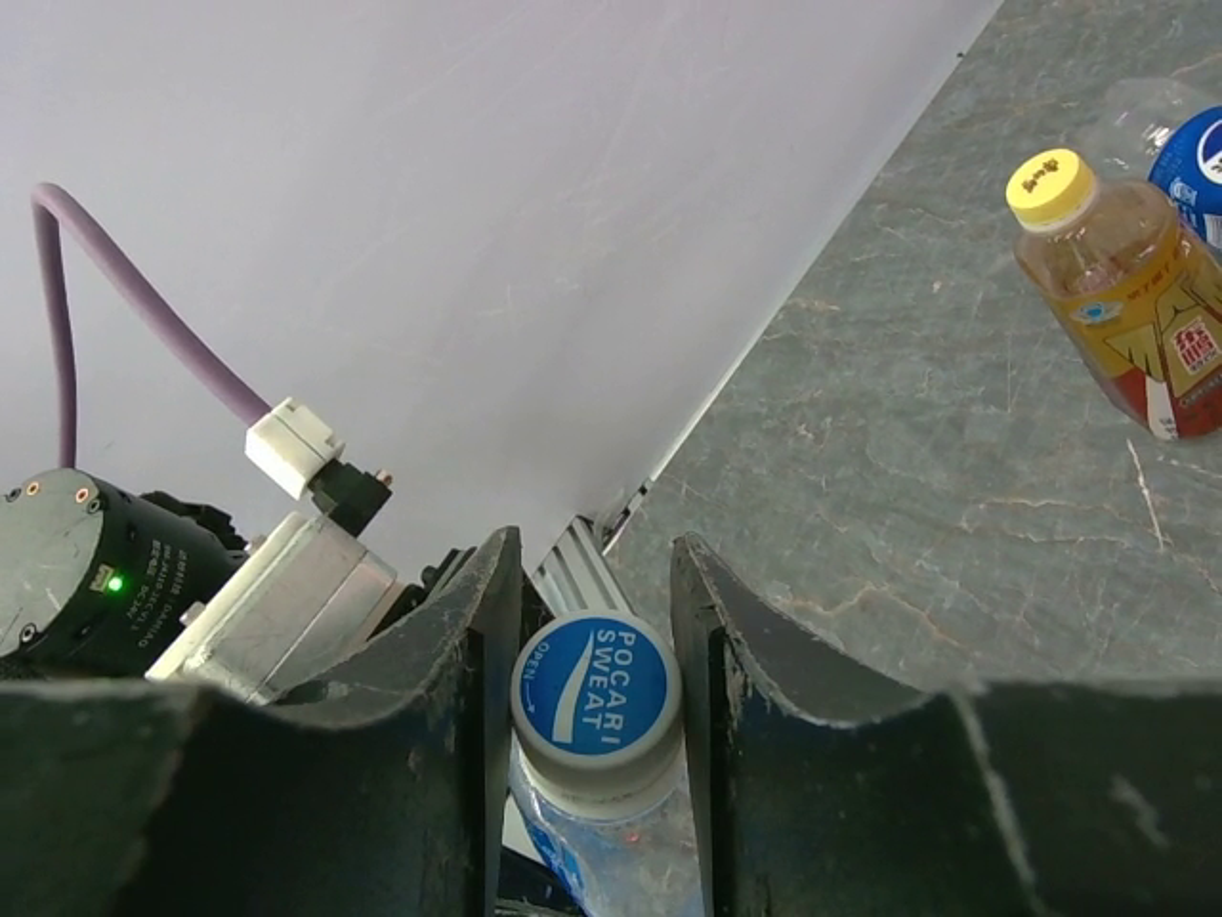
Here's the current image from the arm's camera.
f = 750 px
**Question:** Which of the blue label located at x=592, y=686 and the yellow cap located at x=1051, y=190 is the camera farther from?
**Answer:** yellow cap

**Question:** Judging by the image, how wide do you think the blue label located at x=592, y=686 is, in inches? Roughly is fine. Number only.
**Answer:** 1

